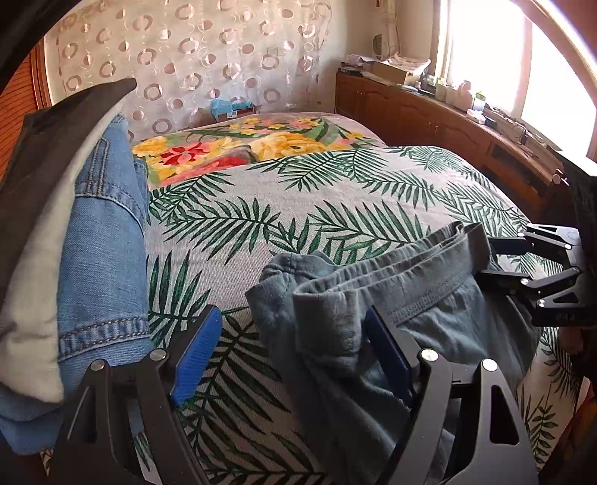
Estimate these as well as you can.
Between the spot at (x=283, y=318) and the spot at (x=114, y=325), the one that lies farther from the camera is the spot at (x=283, y=318).
Between the spot at (x=280, y=395) and the spot at (x=259, y=193), the one that lies farther from the camera is the spot at (x=259, y=193).
Between the spot at (x=178, y=247) and the spot at (x=141, y=293), the one that lies farther from the camera is the spot at (x=178, y=247).
The distance between the lens and the spot at (x=390, y=402) is 3.5 inches.
The vector from the spot at (x=283, y=318) to the spot at (x=280, y=395) has a length of 1.8 inches.
The spot at (x=114, y=325) and the spot at (x=141, y=293) are 1.1 inches apart.
